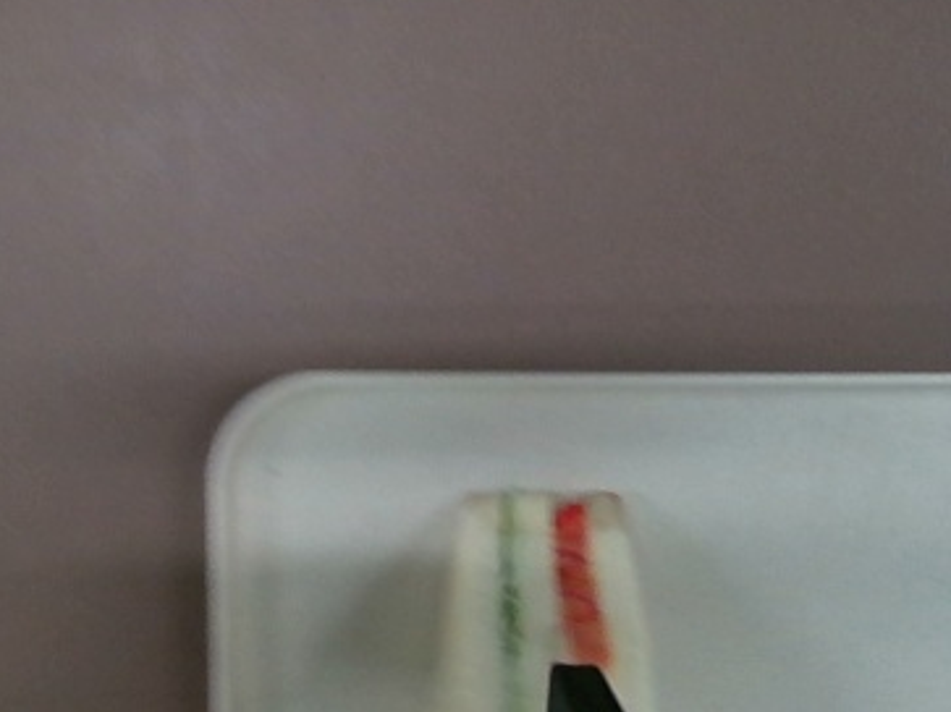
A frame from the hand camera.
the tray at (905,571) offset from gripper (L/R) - Right: 19 cm
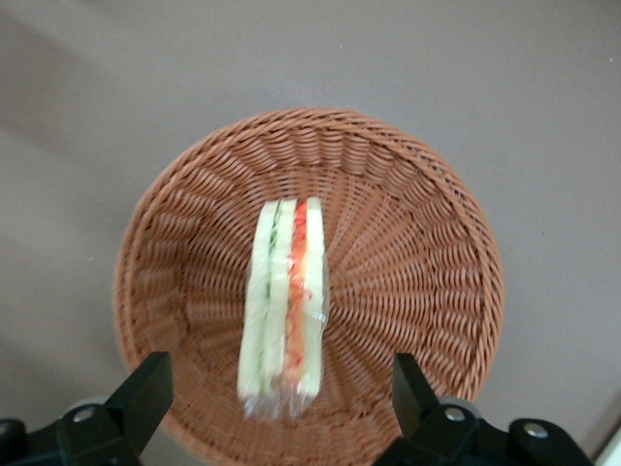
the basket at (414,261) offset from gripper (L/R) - Right: 10 cm
